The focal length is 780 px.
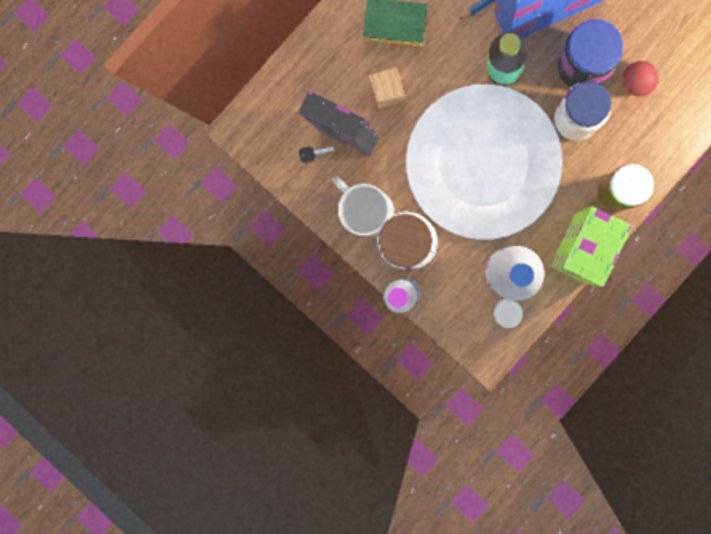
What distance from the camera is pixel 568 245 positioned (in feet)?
3.745

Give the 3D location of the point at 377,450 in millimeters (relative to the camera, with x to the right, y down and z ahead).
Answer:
(46, 344, 1502)

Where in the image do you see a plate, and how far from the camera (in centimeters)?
[484,162], 125.9 centimeters

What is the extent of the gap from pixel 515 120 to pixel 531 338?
1.160 ft

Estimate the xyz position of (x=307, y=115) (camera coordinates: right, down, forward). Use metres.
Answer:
(-0.066, -0.217, 1.128)

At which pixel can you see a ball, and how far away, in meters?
(639, 79), 1.174 meters

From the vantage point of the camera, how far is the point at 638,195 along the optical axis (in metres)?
1.114

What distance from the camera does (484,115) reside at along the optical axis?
49.50 inches

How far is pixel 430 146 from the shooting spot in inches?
49.82

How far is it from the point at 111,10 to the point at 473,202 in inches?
51.98

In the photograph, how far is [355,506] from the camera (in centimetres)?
117.6

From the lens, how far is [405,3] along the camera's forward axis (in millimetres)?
1254

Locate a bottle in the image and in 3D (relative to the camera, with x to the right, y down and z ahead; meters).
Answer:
[507, 59], at (0.226, -0.307, 1.134)

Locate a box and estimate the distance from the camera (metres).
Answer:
(591, 247), 1.080 metres

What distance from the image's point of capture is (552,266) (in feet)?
4.003

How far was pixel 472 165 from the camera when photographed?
1.262 meters
